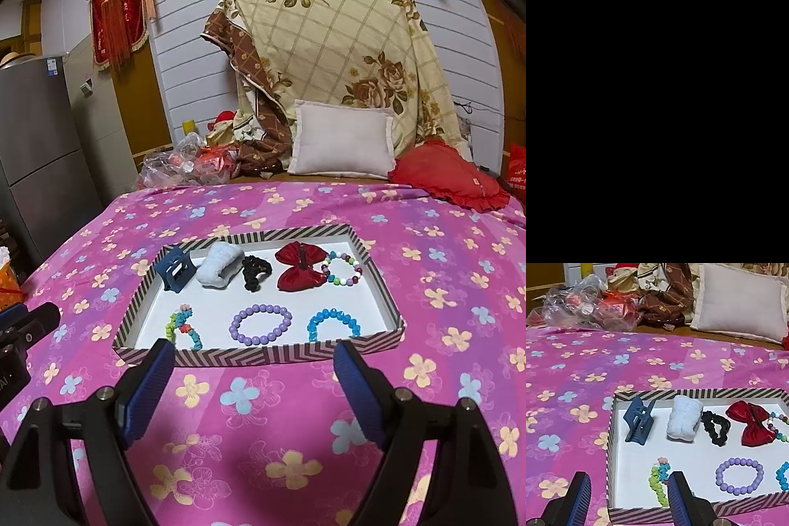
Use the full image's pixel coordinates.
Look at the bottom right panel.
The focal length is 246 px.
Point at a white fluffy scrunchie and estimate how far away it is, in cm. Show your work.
Position in the image: (684, 421)
Edges: (669, 416), (700, 423)
Apparent size = sqrt((700 - 669)^2 + (423 - 416)^2) = 32 px
Real size ≈ 4.7 cm
Distance from the camera = focal length * real size / apparent size = 246 * 4.7 / 32 = 36.1 cm
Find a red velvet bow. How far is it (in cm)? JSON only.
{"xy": [749, 424], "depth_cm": 36.4}
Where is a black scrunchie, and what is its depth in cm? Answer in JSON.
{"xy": [716, 428], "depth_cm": 38.1}
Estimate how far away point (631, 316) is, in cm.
89.8
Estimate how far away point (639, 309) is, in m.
0.923
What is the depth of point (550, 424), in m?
0.409
